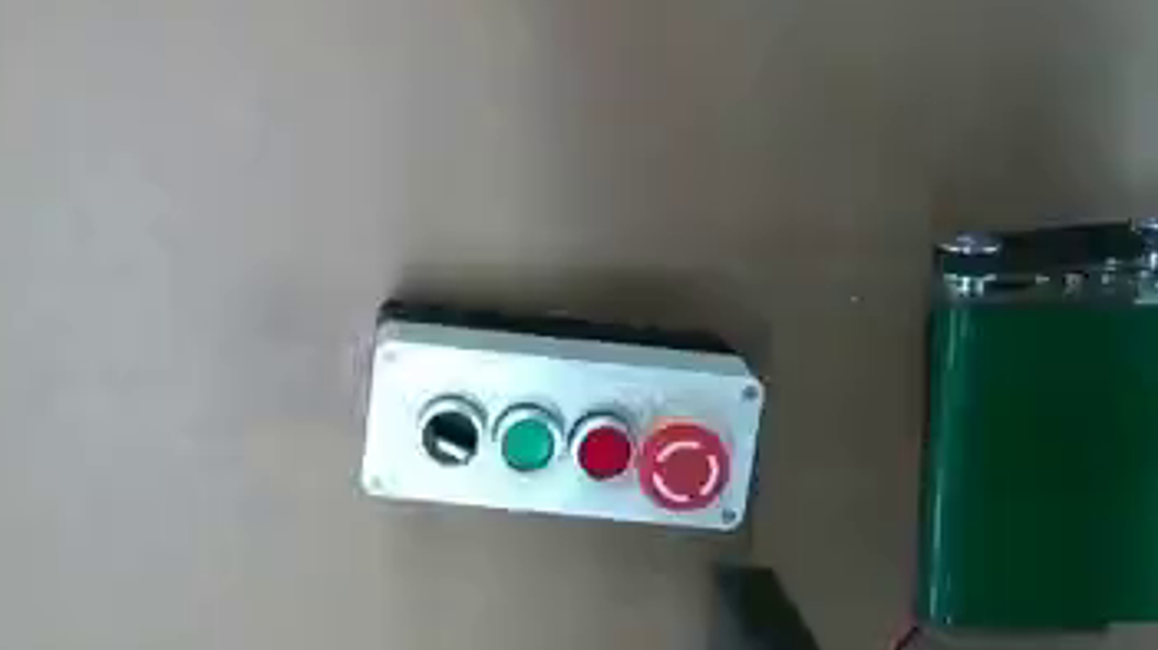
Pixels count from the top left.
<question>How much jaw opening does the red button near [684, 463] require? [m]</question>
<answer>0.036</answer>
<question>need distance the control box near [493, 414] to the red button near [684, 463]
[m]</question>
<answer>0.083</answer>
